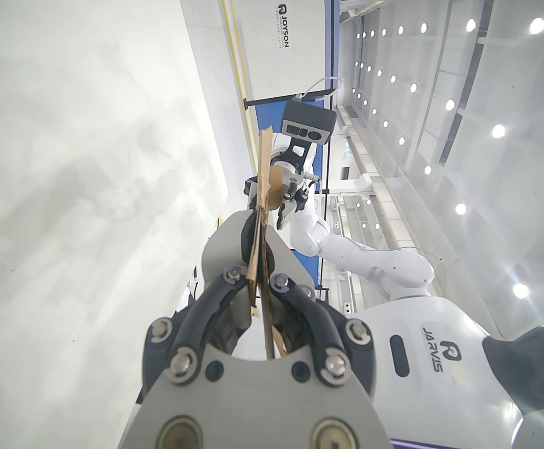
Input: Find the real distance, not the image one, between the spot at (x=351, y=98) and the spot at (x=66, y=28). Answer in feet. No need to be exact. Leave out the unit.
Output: 27
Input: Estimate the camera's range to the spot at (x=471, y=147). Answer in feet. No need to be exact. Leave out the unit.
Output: 11
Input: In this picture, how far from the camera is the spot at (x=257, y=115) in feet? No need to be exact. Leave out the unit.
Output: 9
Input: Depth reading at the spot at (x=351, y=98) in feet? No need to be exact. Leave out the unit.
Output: 21
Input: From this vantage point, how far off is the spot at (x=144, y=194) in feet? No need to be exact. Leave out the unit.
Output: 1
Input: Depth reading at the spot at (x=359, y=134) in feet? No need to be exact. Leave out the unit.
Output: 21
